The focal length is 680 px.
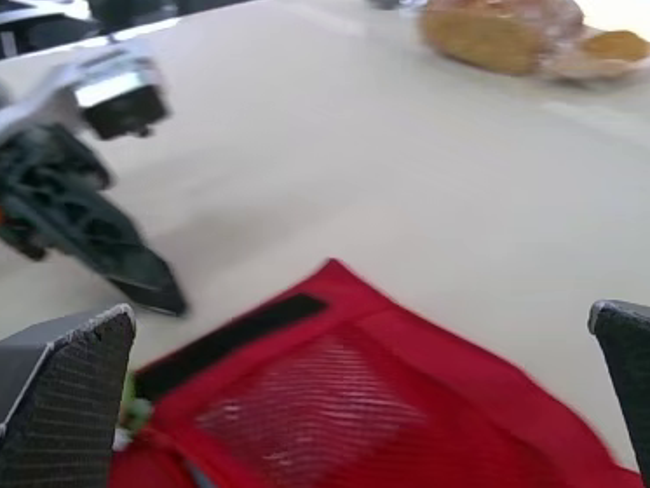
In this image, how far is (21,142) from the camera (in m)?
0.313

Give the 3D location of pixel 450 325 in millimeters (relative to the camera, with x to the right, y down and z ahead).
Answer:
(61, 40, 333)

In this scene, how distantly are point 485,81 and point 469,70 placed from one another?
0.025 m

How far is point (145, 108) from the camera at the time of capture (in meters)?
0.341

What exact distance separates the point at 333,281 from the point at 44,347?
11.24 inches

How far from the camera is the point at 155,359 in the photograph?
0.317 m

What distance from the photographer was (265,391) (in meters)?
0.293

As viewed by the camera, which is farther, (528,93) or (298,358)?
(528,93)

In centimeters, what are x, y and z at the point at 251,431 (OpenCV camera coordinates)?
(-3.0, 7.7, 27.4)

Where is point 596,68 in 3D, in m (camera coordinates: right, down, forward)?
(0.218, -0.140, 0.567)

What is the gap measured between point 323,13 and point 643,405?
2.455 ft

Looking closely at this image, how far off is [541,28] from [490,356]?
37.2 cm

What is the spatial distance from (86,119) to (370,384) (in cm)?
18.6

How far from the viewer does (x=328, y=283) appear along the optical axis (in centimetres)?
35.7

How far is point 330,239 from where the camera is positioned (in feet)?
1.283

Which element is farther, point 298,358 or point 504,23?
point 504,23

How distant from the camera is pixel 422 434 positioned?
0.274 m

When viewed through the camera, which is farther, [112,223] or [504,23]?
[504,23]

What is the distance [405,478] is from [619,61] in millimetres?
437

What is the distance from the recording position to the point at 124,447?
0.274 meters

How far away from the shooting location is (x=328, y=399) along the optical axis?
0.947ft
